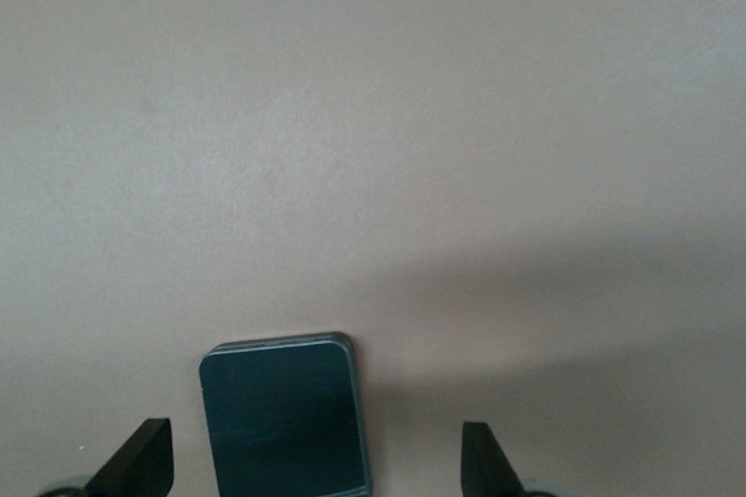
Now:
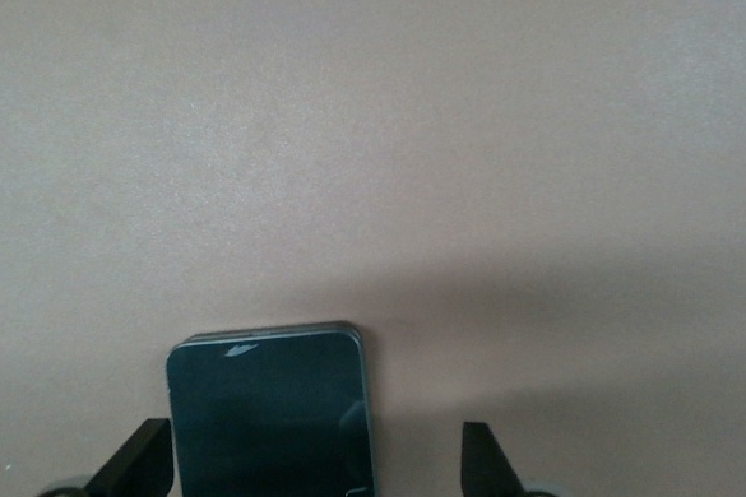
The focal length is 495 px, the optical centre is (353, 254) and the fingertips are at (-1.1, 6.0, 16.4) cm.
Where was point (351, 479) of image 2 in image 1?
[347, 467]
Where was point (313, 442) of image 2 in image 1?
[315, 433]
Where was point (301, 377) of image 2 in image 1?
[304, 379]
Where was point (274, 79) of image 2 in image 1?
[287, 124]
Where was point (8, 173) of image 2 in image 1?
[71, 220]
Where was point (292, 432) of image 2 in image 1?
[298, 424]
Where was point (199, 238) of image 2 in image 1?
[223, 266]
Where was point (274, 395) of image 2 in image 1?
[283, 394]
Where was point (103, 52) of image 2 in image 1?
[142, 122]
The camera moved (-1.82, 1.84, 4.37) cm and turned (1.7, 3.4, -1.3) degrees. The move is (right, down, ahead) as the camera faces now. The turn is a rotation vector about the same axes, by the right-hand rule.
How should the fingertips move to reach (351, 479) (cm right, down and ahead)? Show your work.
Match in image 1: (347, 467)
Lens distortion: small
With the camera's turn undone = (347, 467) rotated by (-1.7, -3.4, 1.3) degrees = (312, 485)
Disparity in x = 312 − 351 = -39 px
Pixels from centre = 312 − 353 = -41 px
Depth = (focal length × move right − pixels from centre × move ahead) / disparity = (495 × (-1.82) − (-41) × 4.37) / (-39) = (-900.9 − (-179.17)) / (-39) = -721.73 / (-39) = 18.5 cm
Right of the camera = (x − centre x) × depth / focal length = (351 − 353) × 18.5 / 495 = -0.1 cm
Down from the camera = (y − centre y) × depth / focal length = (479 − 254) × 18.5 / 495 = 8.4 cm
From the fingertips = (right, down, depth) − fingertips = (-0.1, 8.4, 18.5) − (-1.1, 6.0, 16.4) = (1.0, 2.4, 2.1) cm
If I closed now, would that point be between the fingertips? no
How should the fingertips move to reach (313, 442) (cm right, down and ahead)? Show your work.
Match in image 1: (315, 433)
Lens distortion: small
With the camera's turn undone = (315, 433) rotated by (-1.7, -3.4, 1.3) degrees = (280, 450)
Disparity in x = 280 − 313 = -33 px
Pixels from centre = 280 − 353 = -73 px
Depth = (focal length × move right − pixels from centre × move ahead) / disparity = (495 × (-1.82) − (-73) × 4.37) / (-33) = (-900.9 − (-319.01)) / (-33) = -581.89 / (-33) = 17.6 cm
Right of the camera = (x − centre x) × depth / focal length = (313 − 353) × 17.6 / 495 = -1.4 cm
Down from the camera = (y − centre y) × depth / focal length = (442 − 254) × 17.6 / 495 = 6.7 cm
From the fingertips = (right, down, depth) − fingertips = (-1.4, 6.7, 17.6) − (-1.1, 6.0, 16.4) = (-0.3, 0.7, 1.2) cm
If I closed now, would that point be between the fingertips? maybe
